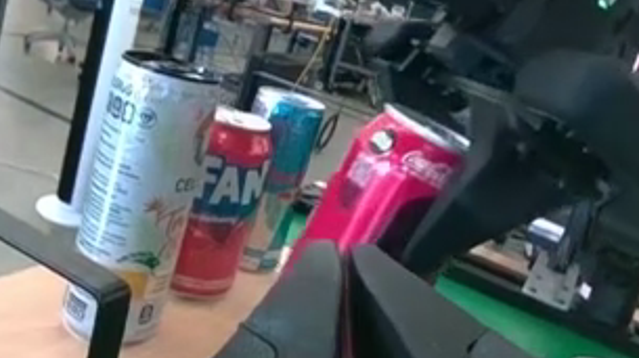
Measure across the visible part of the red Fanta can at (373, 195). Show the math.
Real size ~ 4.2 cm
Opposite edges: (336, 172), (418, 223)
Apparent size = sqrt((418 - 336)**2 + (223 - 172)**2) = 97 px
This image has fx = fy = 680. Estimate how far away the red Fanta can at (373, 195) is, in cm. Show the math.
Depth = focal length * real size / apparent size = 680 * 4.2 / 97 = 29.4 cm
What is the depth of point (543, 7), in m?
0.282
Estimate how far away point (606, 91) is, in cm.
22.5
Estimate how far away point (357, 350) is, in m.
0.091
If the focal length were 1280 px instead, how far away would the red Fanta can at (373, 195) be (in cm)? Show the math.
Depth = focal length * real size / apparent size = 1280 * 4.2 / 97 = 55.4 cm
